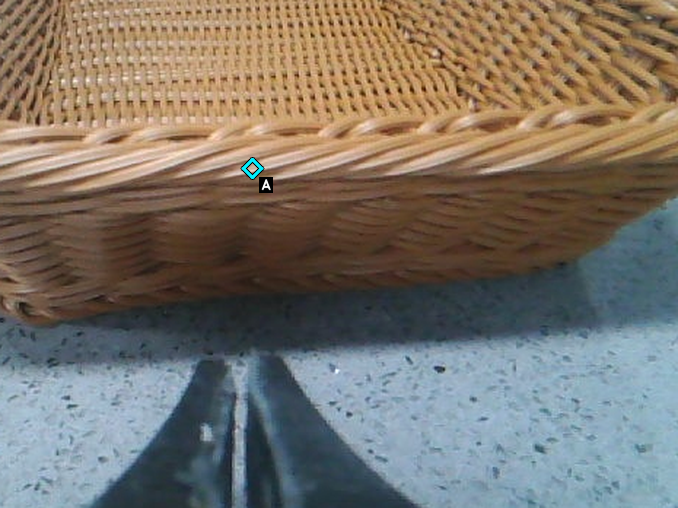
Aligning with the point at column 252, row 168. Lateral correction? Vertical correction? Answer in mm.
right by 4, up by 34
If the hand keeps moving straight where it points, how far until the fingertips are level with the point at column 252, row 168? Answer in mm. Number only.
46
